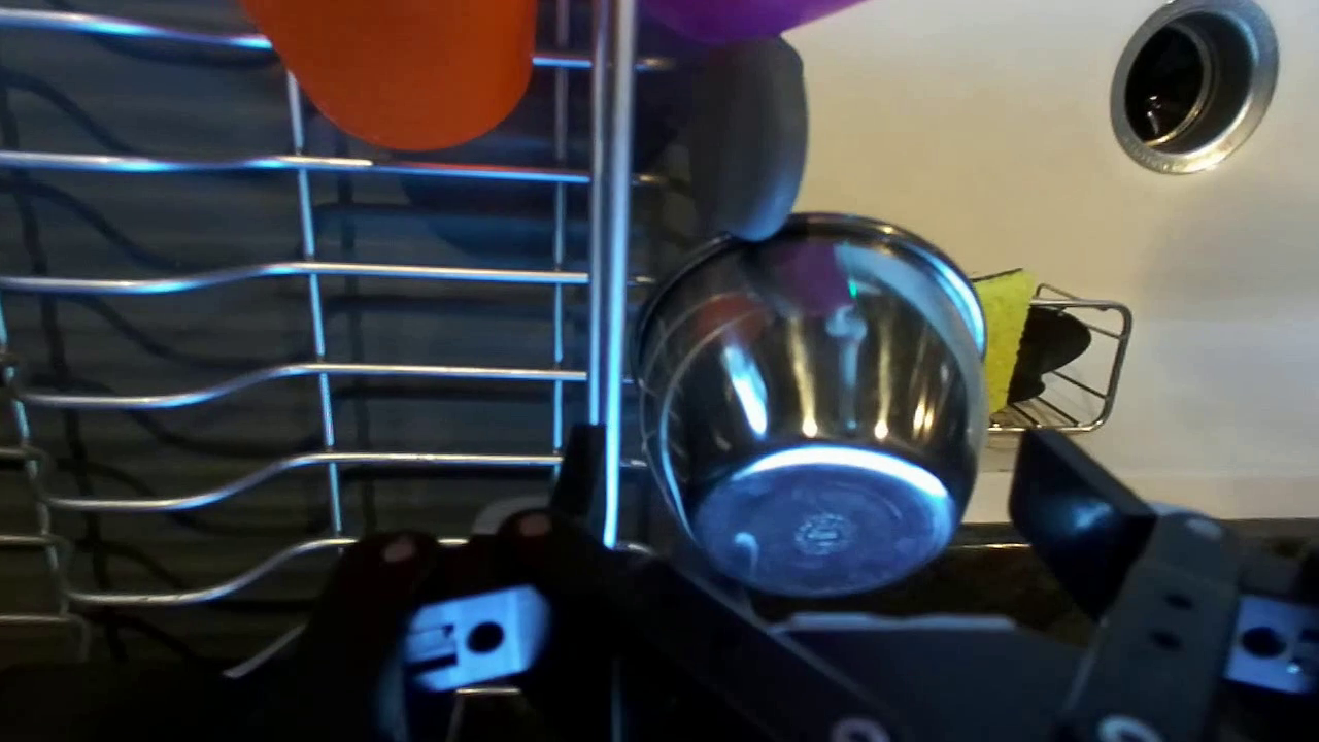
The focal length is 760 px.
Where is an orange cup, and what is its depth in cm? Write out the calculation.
Pixel: (409, 68)
Endpoints: (294, 75), (530, 75)
Size in pixels = 530 - 294 = 236 px
Actual size ≈ 5.3 cm
Depth = focal length * actual size / size in pixels = 760 * 5.3 / 236 = 17.1 cm
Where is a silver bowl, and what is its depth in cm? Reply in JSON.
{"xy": [808, 346], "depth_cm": 15.7}
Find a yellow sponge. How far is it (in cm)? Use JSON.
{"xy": [1005, 290], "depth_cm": 35.2}
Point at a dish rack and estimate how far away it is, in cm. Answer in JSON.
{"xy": [227, 333], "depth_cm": 24.7}
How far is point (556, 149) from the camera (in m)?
0.224
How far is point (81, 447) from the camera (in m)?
0.253
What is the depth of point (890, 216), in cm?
50.6
